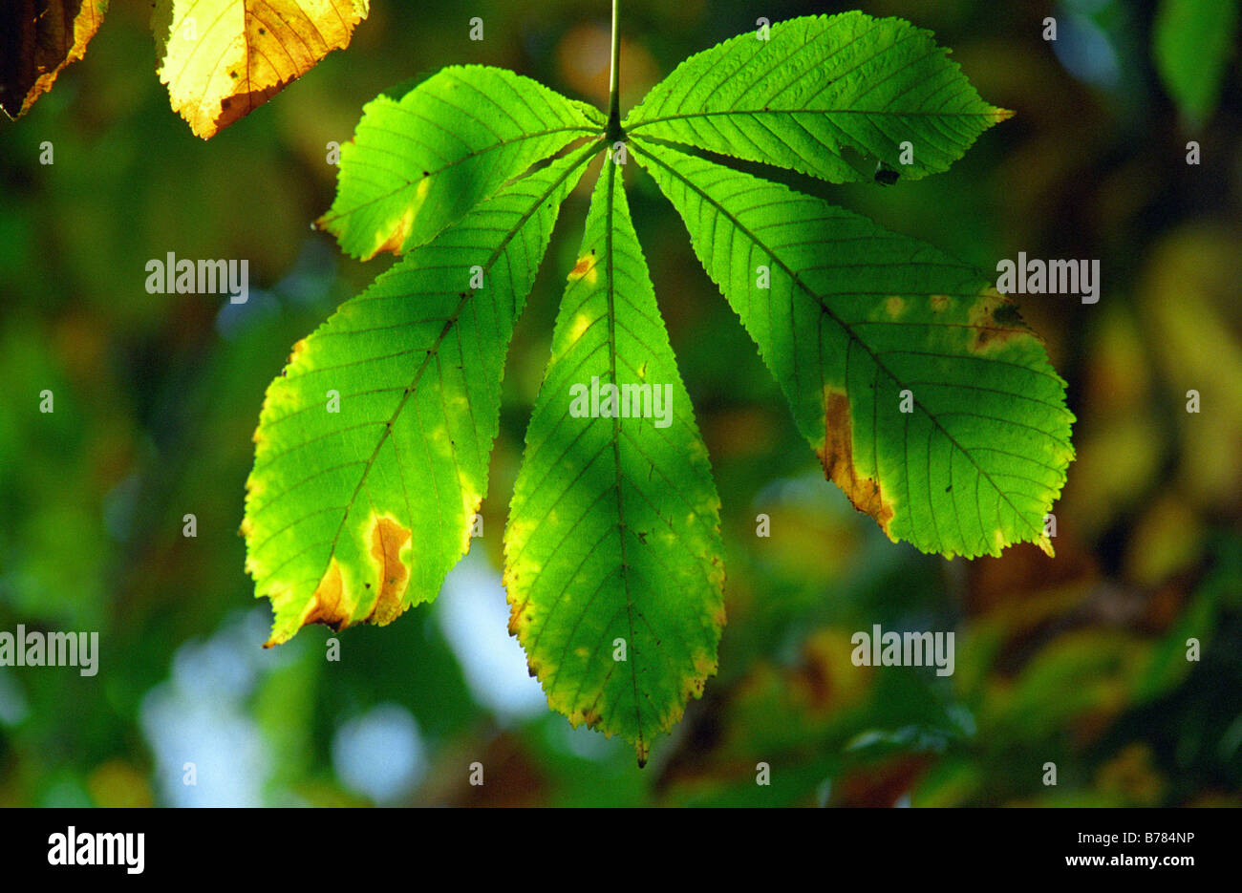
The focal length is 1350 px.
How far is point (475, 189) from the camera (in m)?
0.40
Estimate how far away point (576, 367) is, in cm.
38.4
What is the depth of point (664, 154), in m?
0.40
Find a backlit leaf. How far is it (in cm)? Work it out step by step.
Position in the image: (613, 505)
Edges: (609, 163), (638, 759)
Apparent size = √((638 - 609)² + (759 - 163)²) = 597 px
True size ≈ 17.0 cm
Depth = focal length × true size / apparent size = 1350 × 17.0 / 597 = 38.4 cm
